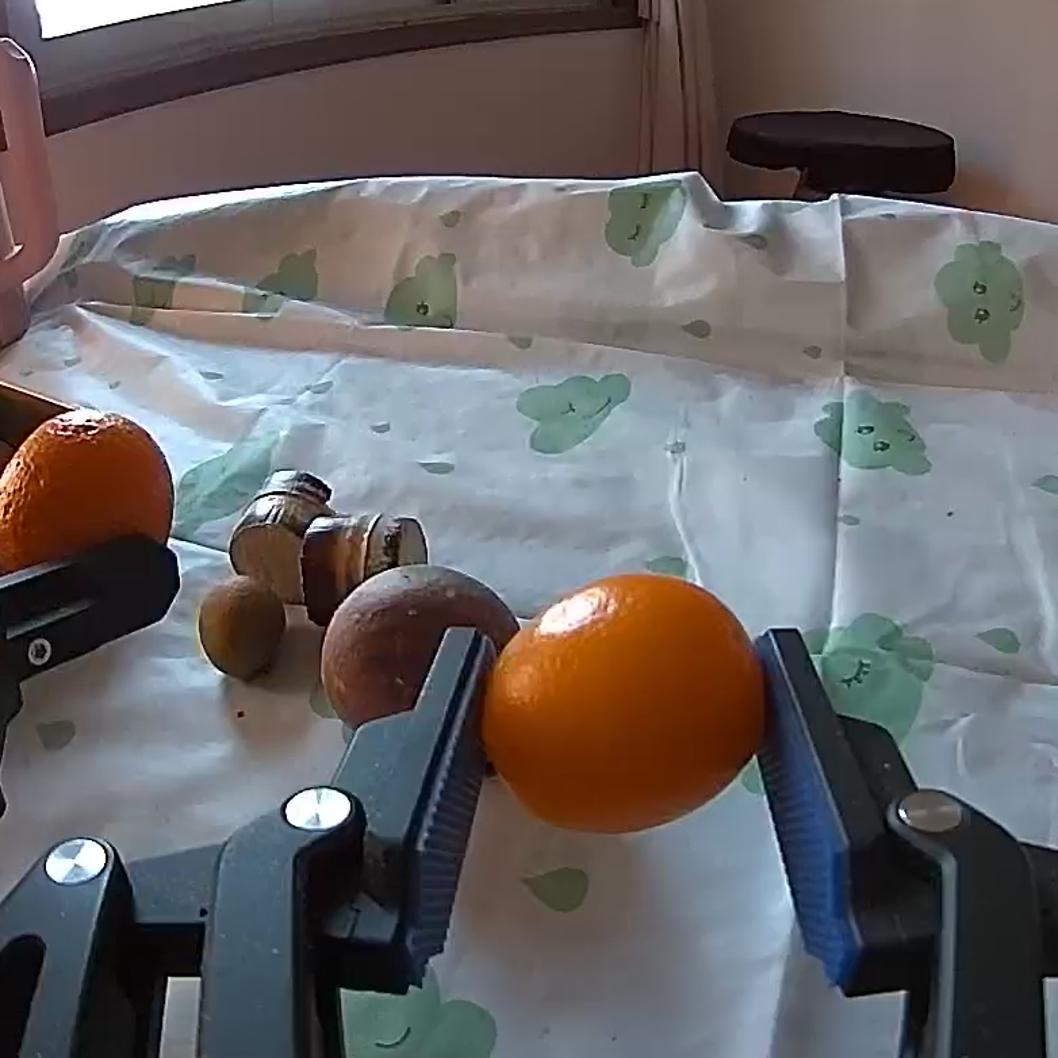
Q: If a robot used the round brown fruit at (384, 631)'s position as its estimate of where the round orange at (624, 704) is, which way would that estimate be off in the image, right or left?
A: left
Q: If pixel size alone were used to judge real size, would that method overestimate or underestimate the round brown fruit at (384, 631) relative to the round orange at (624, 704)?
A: underestimate
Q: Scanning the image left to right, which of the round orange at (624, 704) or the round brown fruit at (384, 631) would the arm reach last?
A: the round orange
